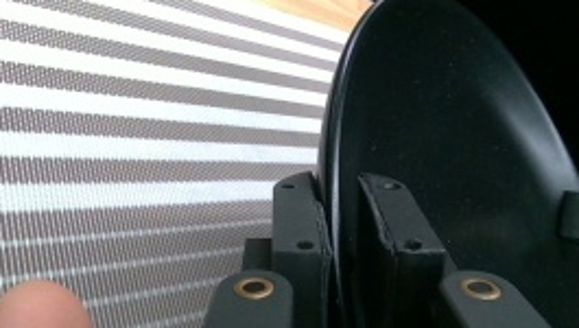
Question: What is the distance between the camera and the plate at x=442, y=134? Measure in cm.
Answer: 19.4 cm.

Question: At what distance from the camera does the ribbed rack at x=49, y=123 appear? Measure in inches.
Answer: 7.7 in.

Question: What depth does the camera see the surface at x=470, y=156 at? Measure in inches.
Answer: 8.0 in.

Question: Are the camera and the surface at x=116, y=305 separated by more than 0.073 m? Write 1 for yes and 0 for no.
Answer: 1

